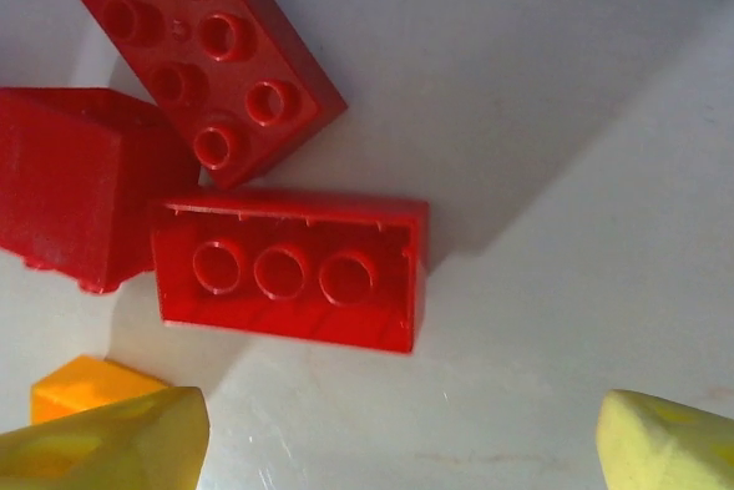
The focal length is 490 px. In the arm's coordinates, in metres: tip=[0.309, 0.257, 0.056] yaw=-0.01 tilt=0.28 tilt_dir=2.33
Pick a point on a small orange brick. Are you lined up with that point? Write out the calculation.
Small orange brick: pixel (90, 383)
Where the gripper would land: (431, 323)
Offset right in the image ≈ -0.102 m
Offset up in the image ≈ -0.025 m
Image right, in the arm's axes = (cos(yaw), sin(yaw)) = (cos(-0.01), sin(-0.01)) = (1.000, -0.010)
Image up, in the arm's axes = (-sin(yaw), cos(yaw)) = (0.010, 1.000)
Move = offset right * image right + offset up * image up = -0.102 * (1.000, -0.010) + (-0.025) * (0.010, 1.000) = (-0.102, -0.024) m
Target = tip + move = (0.309, 0.257) + (-0.102, -0.024) = (0.207, 0.233) m
Distance to move = sqrt((-0.102)^2 + (-0.024)^2) = 0.105 m
Lined up (within 0.02 m)? 0.105 >= 0.02, so no
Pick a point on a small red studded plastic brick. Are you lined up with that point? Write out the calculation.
Small red studded plastic brick: pixel (183, 6)
Where the gripper would land: (431, 323)
Offset right in the image ≈ -0.052 m
Offset up in the image ≈ 0.076 m
Image right, in the arm's axes = (cos(yaw), sin(yaw)) = (cos(-0.01), sin(-0.01)) = (1.000, -0.010)
Image up, in the arm's axes = (-sin(yaw), cos(yaw)) = (0.010, 1.000)
Move = offset right * image right + offset up * image up = -0.052 * (1.000, -0.010) + 0.076 * (0.010, 1.000) = (-0.051, 0.077) m
Target = tip + move = (0.309, 0.257) + (-0.051, 0.077) = (0.258, 0.334) m
Distance to move = sqrt((-0.051)^2 + 0.077^2) = 0.092 m
Lined up (within 0.02 m)? 0.092 >= 0.02, so no
